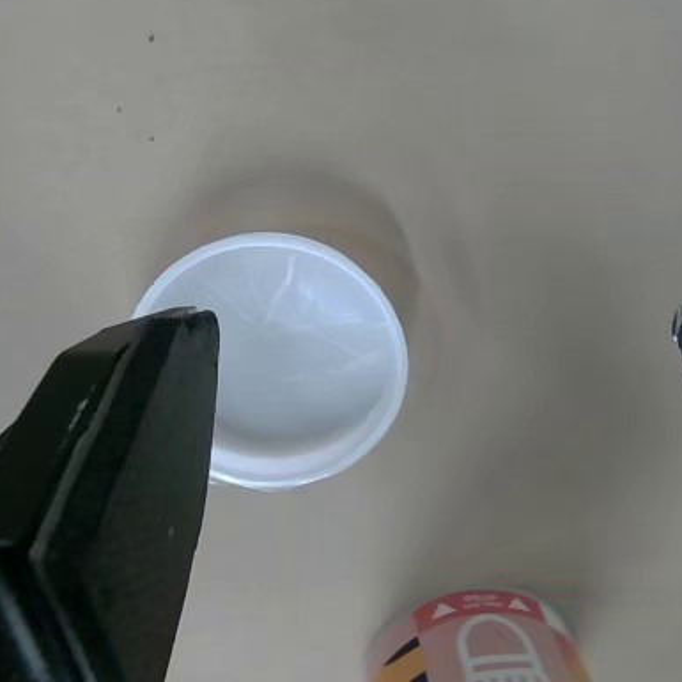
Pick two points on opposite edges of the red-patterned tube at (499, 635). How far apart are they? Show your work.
True size ≈ 4.7 cm
Edge pixels: (379, 635), (573, 635)
Size in pixels = 573 - 379 = 194 px
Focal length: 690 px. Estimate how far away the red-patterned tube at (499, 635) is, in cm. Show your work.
Depth = focal length × true size / size in pixels = 690 × 4.7 / 194 = 16.7 cm
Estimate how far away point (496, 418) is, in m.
0.150
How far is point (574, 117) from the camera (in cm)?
13.6
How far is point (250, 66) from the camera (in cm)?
13.2
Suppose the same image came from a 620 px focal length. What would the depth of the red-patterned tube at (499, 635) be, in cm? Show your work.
Depth = focal length × true size / size in pixels = 620 × 4.7 / 194 = 15.0 cm
